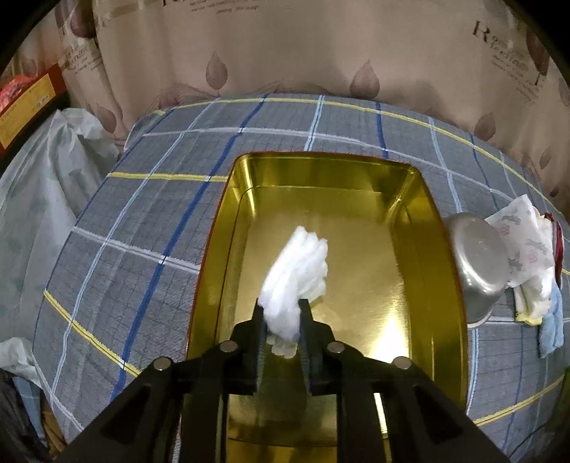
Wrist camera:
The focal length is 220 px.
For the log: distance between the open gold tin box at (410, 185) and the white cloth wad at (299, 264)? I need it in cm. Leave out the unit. 14.8
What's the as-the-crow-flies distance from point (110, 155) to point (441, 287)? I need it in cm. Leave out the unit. 91.0
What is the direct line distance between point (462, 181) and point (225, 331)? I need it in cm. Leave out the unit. 35.8
